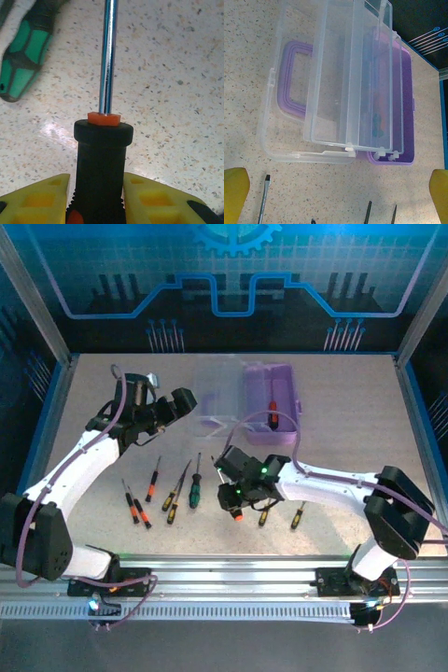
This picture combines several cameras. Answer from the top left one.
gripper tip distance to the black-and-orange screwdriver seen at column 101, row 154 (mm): 31
